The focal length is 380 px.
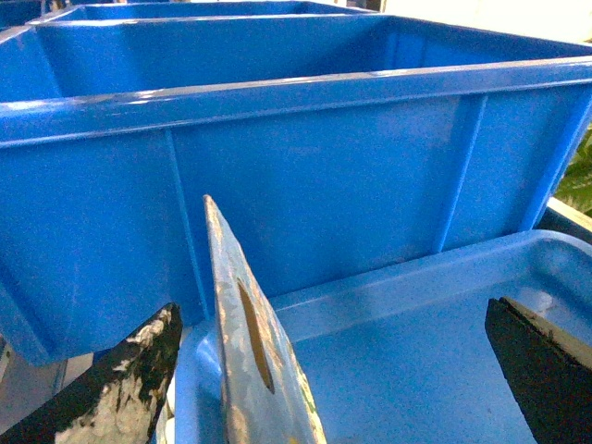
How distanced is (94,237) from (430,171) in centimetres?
21.5

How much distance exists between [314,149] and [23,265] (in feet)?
0.556

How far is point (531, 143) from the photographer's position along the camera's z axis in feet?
0.930

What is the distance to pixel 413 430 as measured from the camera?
218 millimetres

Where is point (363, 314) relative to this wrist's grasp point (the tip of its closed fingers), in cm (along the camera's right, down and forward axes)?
(3.6, 4.1, 18.2)

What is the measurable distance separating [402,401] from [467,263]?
0.127 metres

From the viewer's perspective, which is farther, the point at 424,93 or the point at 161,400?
the point at 424,93

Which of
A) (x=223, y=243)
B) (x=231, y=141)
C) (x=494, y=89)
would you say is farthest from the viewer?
(x=494, y=89)

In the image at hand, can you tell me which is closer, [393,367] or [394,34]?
[393,367]

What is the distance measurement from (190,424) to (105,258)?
4.03 inches

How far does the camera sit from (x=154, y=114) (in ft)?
0.559

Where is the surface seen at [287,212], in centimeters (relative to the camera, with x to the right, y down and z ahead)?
(-1.2, -1.1, 23.7)

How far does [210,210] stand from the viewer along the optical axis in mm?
155

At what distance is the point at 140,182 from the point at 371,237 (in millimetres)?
162

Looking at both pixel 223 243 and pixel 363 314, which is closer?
pixel 223 243

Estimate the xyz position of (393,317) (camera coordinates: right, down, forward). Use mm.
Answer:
(68, 68, 286)

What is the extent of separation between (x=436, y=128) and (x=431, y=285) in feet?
0.407

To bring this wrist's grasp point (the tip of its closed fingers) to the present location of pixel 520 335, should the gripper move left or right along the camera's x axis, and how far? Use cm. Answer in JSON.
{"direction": "right", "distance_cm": 4.3}

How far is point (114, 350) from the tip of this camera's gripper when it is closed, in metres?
0.054

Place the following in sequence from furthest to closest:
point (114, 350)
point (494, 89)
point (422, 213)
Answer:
point (422, 213), point (494, 89), point (114, 350)

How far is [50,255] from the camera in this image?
0.197m

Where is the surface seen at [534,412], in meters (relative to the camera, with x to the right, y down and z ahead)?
(0.053, 0.043, 0.086)

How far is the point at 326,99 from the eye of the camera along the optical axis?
0.197 meters

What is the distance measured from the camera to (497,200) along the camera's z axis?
30.8cm

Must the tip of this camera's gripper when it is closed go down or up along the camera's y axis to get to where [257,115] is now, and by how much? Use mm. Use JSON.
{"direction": "up", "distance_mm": 81}

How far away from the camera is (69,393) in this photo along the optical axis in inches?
2.63

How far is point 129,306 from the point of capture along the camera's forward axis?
0.235 m
